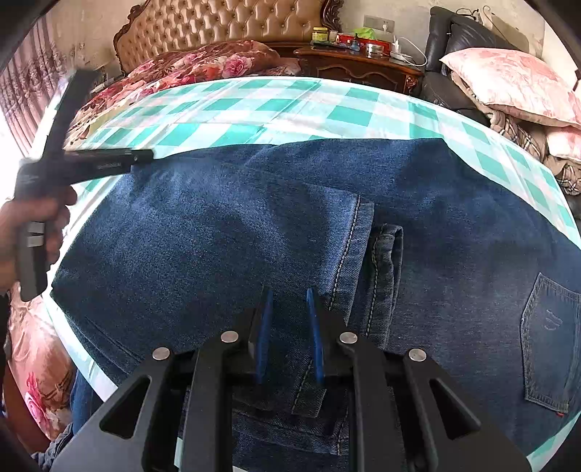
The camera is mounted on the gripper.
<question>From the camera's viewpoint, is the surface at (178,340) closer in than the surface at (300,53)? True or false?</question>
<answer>True</answer>
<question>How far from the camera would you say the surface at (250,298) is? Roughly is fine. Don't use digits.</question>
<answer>Twelve centimetres</answer>
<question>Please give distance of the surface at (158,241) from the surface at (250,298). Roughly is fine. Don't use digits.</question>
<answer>Nine centimetres</answer>
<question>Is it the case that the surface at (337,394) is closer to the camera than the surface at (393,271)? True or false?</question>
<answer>True</answer>
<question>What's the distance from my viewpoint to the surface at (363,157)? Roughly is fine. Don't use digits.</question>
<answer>Seventeen centimetres</answer>
